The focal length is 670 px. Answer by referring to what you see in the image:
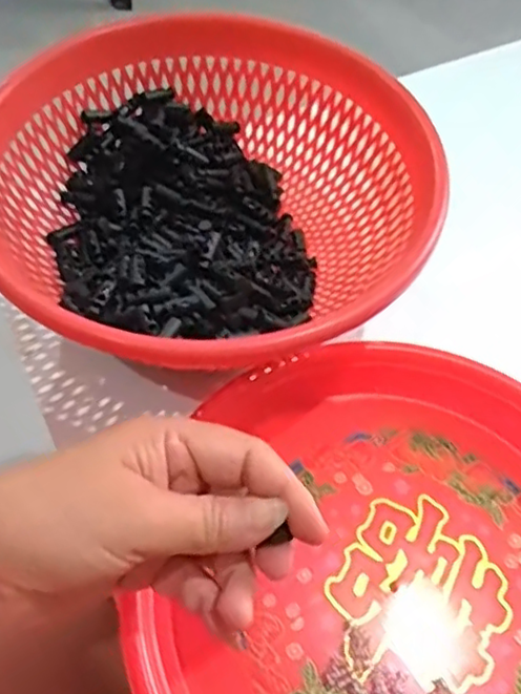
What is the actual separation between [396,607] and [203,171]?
11.07 inches

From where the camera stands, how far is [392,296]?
32.1 centimetres

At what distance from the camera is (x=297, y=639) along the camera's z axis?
31.5cm

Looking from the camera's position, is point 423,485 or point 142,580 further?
point 423,485

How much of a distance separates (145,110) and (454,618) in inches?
13.92

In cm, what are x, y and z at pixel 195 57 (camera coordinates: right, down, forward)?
(-4.3, -19.4, 44.9)

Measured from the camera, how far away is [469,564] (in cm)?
34.2

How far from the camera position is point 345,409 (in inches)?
15.04

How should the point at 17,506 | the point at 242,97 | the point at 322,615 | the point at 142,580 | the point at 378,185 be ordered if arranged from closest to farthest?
the point at 17,506 → the point at 142,580 → the point at 322,615 → the point at 378,185 → the point at 242,97

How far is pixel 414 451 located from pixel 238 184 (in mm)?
205

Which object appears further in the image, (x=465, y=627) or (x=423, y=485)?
(x=423, y=485)

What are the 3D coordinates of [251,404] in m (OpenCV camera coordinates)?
(-0.005, 0.032, 0.370)

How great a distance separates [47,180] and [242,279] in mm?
152

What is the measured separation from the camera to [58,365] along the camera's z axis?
393mm

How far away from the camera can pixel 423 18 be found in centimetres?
169.3

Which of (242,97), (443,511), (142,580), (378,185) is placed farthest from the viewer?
(242,97)

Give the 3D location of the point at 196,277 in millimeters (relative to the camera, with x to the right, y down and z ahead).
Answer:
(-36, -39, 377)

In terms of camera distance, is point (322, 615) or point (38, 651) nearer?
point (322, 615)

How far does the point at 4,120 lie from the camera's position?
0.382 metres

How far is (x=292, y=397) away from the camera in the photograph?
37.6cm

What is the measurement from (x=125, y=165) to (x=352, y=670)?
1.039 feet

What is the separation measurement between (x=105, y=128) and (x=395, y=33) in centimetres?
148.1

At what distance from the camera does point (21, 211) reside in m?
0.398
